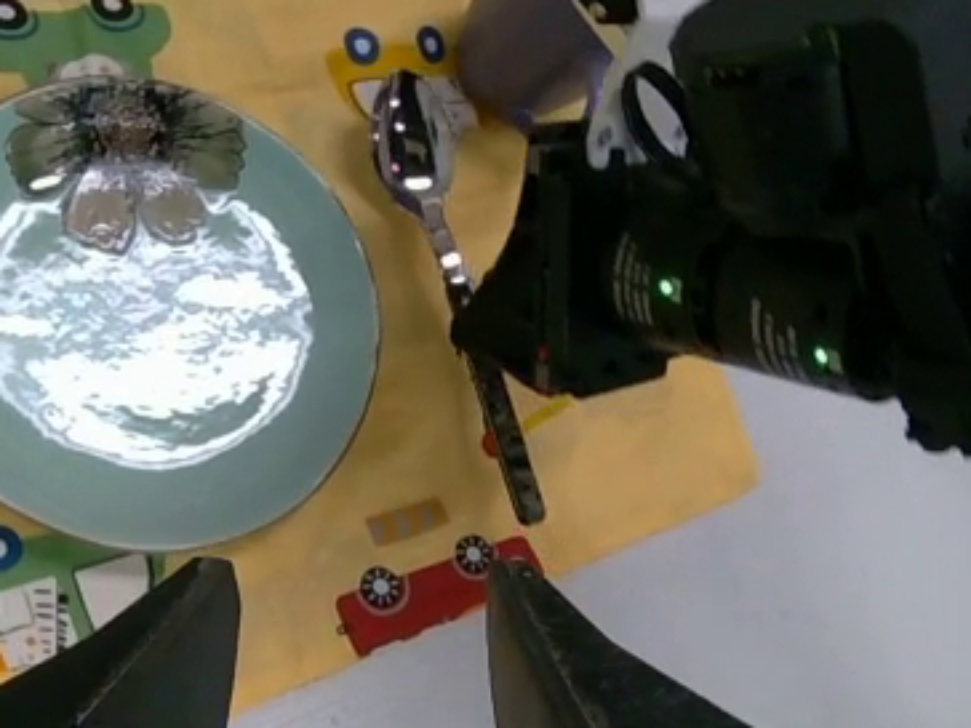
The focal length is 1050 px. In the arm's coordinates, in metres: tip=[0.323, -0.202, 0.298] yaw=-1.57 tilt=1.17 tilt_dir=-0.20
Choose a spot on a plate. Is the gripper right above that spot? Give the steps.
Plate: pixel (129, 318)
Going straight down, the gripper lands at: (73, 667)
Gap right in the picture ≈ 0.012 m
Gap up in the picture ≈ 0.140 m
Picture right, in the arm's axes = (cos(yaw), sin(yaw)) = (cos(-1.57), sin(-1.57)) = (0.001, -1.000)
Picture up, in the arm's axes = (-sin(yaw), cos(yaw)) = (1.000, 0.001)
Move = gap right * picture right + gap up * picture up = 0.012 * (0.001, -1.000) + 0.140 * (1.000, 0.001) = (0.140, -0.012) m
Goal = tip + move = (0.323, -0.202) + (0.140, -0.012) = (0.463, -0.214) m
Length of the move = sqrt(0.140^2 + (-0.012)^2) = 0.141 m
Lined up (within 0.02 m)? 0.141 >= 0.02, so no
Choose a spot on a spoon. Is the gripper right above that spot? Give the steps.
Spoon: pixel (425, 172)
Going straight down, the gripper lands at: (73, 667)
Gap right in the picture ≈ 0.135 m
Gap up in the picture ≈ 0.222 m
Picture right, in the arm's axes = (cos(yaw), sin(yaw)) = (cos(-1.57), sin(-1.57)) = (0.001, -1.000)
Picture up, in the arm's axes = (-sin(yaw), cos(yaw)) = (1.000, 0.001)
Move = gap right * picture right + gap up * picture up = 0.135 * (0.001, -1.000) + 0.222 * (1.000, 0.001) = (0.222, -0.135) m
Goal = tip + move = (0.323, -0.202) + (0.222, -0.135) = (0.545, -0.337) m
Length of the move = sqrt(0.222^2 + (-0.135)^2) = 0.260 m
Lined up (within 0.02 m)? 0.260 >= 0.02, so no
